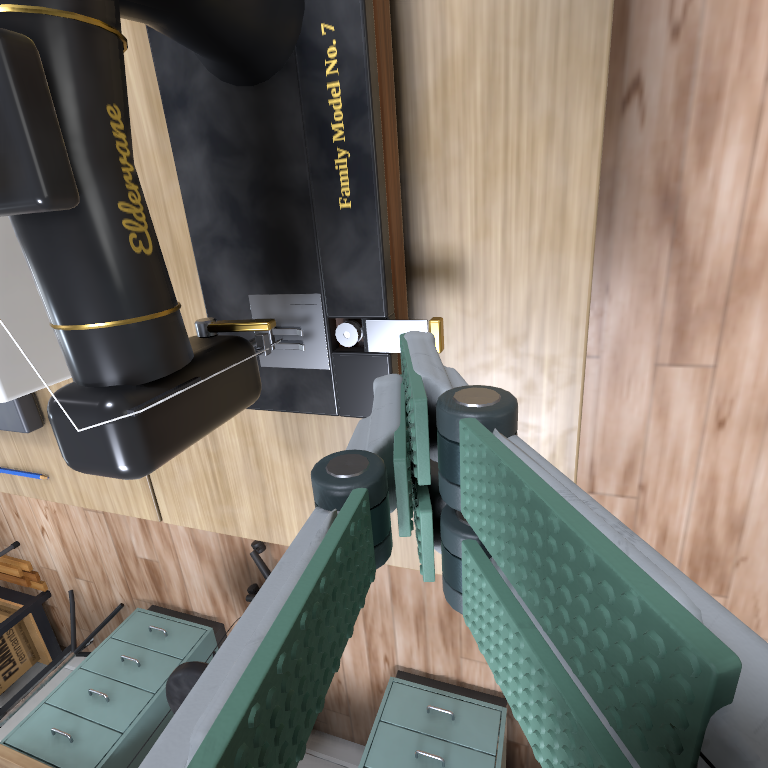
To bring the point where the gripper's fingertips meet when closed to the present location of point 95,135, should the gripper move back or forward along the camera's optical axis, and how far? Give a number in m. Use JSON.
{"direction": "forward", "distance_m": 0.023}

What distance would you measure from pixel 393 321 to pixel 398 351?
0.97 inches

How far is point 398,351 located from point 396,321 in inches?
0.96

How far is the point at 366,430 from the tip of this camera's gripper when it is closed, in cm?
2.4

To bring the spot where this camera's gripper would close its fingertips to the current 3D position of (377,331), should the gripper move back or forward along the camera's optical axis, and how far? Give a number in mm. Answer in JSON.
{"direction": "forward", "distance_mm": 201}

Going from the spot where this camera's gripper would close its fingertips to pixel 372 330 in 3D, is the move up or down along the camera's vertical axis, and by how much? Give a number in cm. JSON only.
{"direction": "up", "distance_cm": 5.8}

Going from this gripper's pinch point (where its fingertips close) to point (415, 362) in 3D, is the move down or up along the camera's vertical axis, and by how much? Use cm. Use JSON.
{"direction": "up", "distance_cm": 2.2}

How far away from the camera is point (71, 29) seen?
0.604 feet

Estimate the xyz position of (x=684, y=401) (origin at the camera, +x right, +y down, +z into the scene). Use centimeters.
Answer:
(75.7, 4.4, 118.5)

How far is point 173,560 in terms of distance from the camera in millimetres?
2141

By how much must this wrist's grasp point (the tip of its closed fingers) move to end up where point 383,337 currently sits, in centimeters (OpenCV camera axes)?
(-0.9, -5.2, 20.1)

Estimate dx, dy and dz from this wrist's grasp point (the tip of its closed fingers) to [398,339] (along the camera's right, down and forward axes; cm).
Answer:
(0.3, -5.0, 19.7)

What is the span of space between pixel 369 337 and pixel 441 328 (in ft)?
0.195

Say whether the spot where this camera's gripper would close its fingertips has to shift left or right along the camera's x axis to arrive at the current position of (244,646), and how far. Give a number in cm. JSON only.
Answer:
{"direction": "left", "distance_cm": 3.3}

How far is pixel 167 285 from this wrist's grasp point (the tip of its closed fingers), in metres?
0.150

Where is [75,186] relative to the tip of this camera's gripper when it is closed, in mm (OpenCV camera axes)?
(-133, -95, 14)

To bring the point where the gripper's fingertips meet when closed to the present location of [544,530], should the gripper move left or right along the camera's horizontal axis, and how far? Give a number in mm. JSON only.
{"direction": "right", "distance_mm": 18}

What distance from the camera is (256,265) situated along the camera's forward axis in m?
0.390

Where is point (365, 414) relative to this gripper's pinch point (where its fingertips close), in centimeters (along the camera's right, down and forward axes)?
(-2.5, 1.1, 23.2)

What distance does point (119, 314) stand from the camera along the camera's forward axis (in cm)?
21.9
